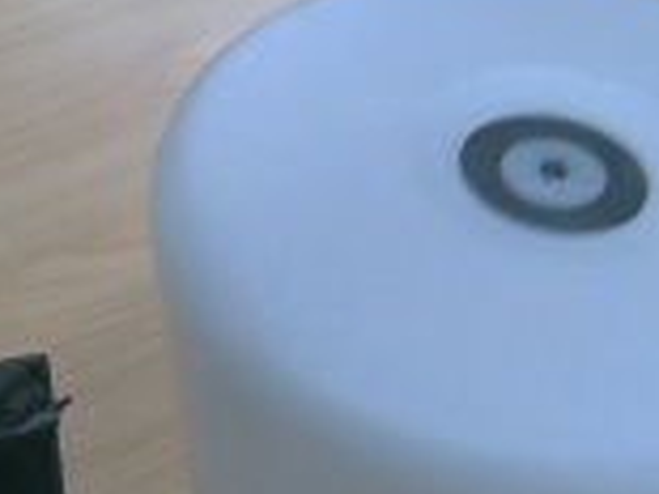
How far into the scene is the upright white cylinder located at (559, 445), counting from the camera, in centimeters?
7.6
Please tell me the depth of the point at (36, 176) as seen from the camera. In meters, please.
0.276
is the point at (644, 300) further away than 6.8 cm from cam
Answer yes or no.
Yes.
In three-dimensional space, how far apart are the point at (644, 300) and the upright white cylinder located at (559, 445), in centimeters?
1.9
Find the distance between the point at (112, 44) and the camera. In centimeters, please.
32.6
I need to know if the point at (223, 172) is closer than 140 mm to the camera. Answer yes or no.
Yes.
